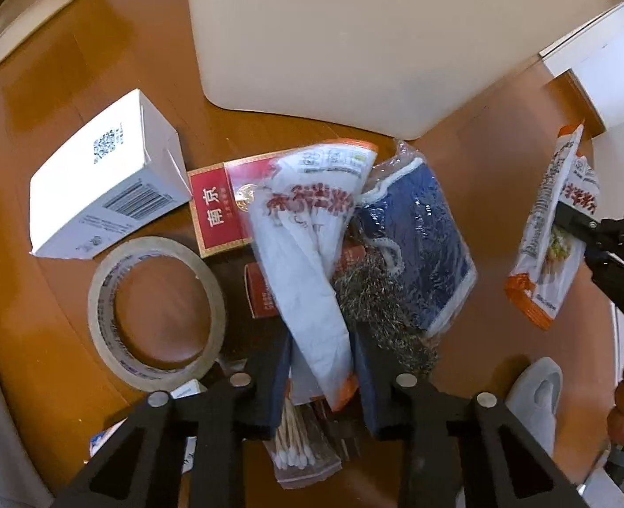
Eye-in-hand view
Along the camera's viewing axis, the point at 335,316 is 108 mm out.
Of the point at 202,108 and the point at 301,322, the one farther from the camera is the point at 202,108.
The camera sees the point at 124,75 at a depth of 190 mm.
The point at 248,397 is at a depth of 73 mm.
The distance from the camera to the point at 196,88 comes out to 203 mm.
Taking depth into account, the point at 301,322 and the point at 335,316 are 14 mm apart.
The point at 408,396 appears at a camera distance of 70 mm.
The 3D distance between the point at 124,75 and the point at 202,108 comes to 123 mm.
